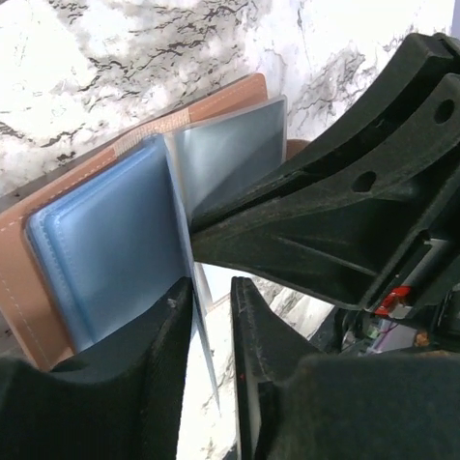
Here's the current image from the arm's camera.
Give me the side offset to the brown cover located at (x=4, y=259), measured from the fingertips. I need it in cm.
Left: 5.4 centimeters.

